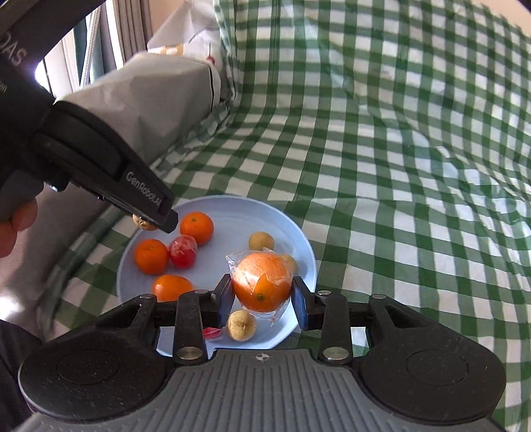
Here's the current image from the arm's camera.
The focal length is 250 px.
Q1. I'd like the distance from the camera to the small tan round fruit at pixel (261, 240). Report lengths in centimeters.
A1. 25.8 cm

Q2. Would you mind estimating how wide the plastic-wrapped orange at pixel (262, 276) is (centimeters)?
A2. 3.1 cm

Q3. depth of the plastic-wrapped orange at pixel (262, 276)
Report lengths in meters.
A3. 0.123 m

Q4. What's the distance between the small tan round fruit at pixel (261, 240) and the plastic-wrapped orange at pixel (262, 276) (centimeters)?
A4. 13.5 cm

